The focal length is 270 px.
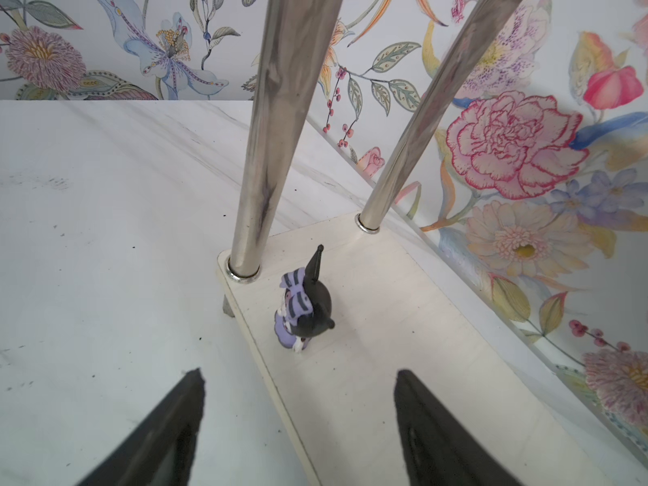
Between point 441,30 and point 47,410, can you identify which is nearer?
point 47,410

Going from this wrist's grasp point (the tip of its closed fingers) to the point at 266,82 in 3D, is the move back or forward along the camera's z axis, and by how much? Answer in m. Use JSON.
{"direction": "forward", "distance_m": 0.024}

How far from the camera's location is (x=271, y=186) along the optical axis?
6.41 inches

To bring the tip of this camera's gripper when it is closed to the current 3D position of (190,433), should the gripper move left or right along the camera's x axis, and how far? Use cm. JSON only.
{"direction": "left", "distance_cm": 3.0}

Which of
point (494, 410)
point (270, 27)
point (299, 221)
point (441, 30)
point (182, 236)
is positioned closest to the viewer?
point (270, 27)

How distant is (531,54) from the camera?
1.160 feet

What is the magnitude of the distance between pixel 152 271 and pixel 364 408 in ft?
0.740

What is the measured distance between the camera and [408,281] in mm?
288

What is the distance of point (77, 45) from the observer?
1.213ft

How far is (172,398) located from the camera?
76 millimetres

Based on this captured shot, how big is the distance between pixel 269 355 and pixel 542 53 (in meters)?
0.447

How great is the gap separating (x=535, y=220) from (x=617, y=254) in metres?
0.082

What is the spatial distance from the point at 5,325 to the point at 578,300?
609mm

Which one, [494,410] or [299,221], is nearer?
[494,410]

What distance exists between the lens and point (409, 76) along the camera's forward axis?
0.461 metres

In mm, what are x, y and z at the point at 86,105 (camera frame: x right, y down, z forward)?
(-362, -195, 368)

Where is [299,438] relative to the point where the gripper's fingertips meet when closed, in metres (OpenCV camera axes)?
(-0.005, 0.065, 0.074)

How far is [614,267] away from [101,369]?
0.543m

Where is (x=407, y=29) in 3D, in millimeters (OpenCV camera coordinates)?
(133, -326, 444)

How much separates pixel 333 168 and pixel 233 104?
0.781 ft

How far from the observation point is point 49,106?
34.0cm

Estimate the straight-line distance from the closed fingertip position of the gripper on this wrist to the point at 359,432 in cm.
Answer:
11.7

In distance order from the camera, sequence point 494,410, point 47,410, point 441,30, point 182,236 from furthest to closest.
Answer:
point 441,30
point 182,236
point 494,410
point 47,410

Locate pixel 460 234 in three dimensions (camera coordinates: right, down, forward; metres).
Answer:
(0.219, -0.014, 0.470)

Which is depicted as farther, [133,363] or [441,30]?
[441,30]

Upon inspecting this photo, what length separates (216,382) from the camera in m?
0.227

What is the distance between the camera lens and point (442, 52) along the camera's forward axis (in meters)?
0.419
